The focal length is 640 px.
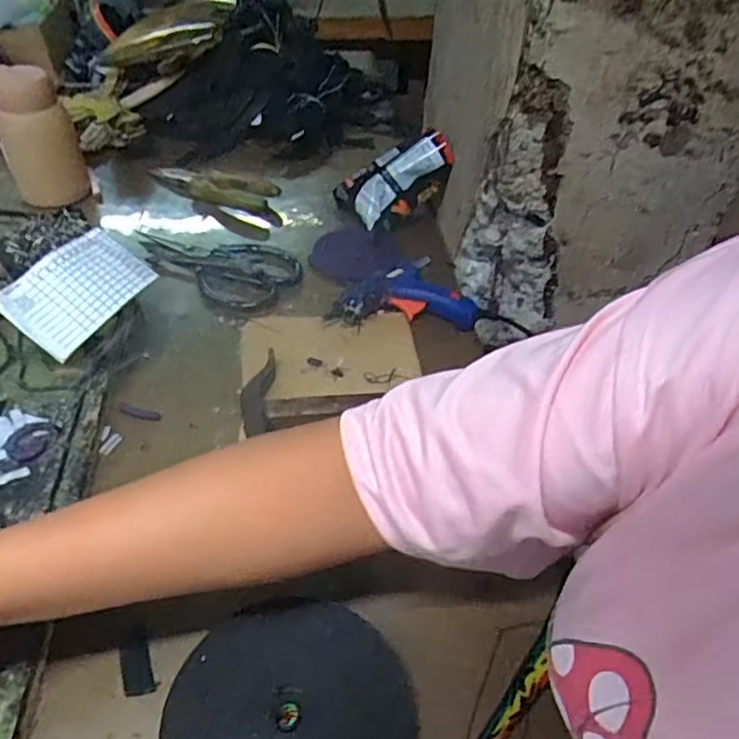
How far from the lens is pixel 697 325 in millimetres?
237

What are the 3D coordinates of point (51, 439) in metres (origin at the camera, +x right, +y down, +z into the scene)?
(-0.232, 0.051, 0.469)

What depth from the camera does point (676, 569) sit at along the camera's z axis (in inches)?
9.60

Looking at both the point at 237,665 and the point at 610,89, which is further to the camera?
the point at 610,89

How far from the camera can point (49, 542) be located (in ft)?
0.941

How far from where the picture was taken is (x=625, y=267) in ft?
1.924

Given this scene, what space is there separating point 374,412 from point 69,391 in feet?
1.006

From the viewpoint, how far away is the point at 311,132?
856 mm

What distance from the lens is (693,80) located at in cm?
47.4

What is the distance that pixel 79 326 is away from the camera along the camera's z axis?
0.466 metres

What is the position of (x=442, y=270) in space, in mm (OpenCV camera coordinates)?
(78, -106, 684)

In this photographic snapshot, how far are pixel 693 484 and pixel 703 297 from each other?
0.230 feet

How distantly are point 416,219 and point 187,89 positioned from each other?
37.0cm

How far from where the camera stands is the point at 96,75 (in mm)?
942

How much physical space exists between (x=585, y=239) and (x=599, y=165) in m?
0.066

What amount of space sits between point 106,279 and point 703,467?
0.421 metres

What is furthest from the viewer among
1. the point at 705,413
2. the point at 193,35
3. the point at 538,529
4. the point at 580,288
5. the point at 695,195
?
the point at 193,35

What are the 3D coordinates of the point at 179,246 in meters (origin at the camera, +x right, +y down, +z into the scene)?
(-0.202, -0.131, 0.683)

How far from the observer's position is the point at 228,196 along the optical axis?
0.757 meters

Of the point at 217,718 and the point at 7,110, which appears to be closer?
the point at 217,718

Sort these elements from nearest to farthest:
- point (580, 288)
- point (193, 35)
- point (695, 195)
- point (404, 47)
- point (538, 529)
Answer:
1. point (538, 529)
2. point (695, 195)
3. point (580, 288)
4. point (193, 35)
5. point (404, 47)

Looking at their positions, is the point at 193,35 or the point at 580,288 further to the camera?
the point at 193,35

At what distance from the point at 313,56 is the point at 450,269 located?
434mm
